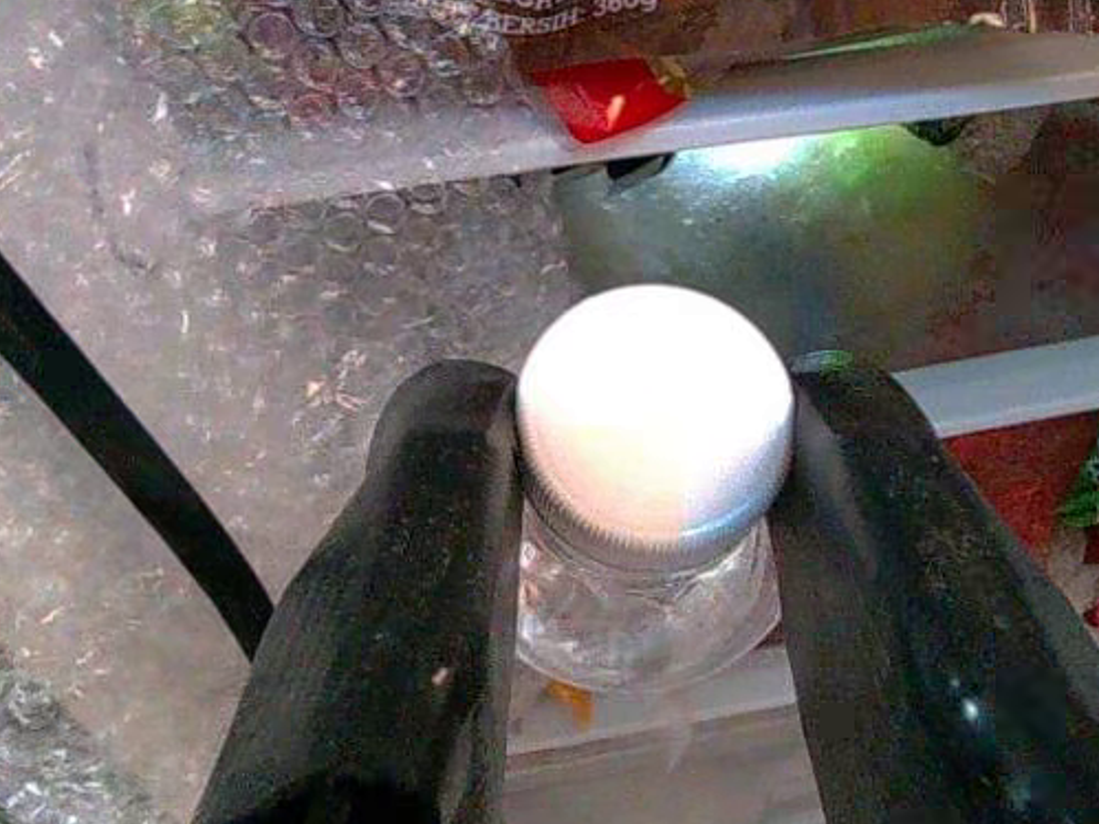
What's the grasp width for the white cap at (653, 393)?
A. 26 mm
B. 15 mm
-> A. 26 mm
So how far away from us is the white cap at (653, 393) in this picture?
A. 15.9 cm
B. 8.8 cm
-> B. 8.8 cm
